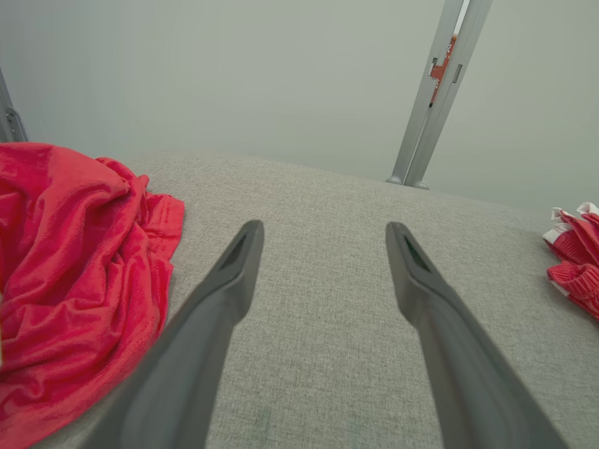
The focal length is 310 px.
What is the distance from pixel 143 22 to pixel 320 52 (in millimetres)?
371

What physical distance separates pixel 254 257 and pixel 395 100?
0.631m

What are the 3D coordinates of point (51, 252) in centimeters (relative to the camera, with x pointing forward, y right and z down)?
(19.5, -15.6, 1.8)

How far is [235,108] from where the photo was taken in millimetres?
686

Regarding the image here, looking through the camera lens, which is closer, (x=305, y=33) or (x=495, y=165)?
(x=305, y=33)

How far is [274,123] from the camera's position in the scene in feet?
2.268

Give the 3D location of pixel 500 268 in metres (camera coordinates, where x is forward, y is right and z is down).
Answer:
(0.276, 0.189, 0.041)

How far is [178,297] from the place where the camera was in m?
0.219

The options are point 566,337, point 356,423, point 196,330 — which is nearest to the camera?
point 196,330

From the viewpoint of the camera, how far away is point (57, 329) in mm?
167

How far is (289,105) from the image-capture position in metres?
0.662

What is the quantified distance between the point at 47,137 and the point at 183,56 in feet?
1.557

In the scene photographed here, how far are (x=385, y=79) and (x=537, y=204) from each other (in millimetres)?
471

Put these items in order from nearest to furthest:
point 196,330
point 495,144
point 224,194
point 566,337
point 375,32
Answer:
point 196,330 → point 566,337 → point 224,194 → point 375,32 → point 495,144

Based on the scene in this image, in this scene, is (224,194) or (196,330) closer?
(196,330)

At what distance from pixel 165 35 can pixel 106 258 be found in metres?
0.605

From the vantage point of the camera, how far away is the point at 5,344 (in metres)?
0.157

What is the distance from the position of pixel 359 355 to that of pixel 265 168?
279 mm

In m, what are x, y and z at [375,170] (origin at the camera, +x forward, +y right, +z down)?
(0.714, 0.183, -0.130)

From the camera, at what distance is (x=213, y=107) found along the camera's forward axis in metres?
0.693

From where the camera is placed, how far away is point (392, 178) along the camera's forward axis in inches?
28.35

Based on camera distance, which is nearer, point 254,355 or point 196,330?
point 196,330

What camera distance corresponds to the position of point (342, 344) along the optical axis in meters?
0.201
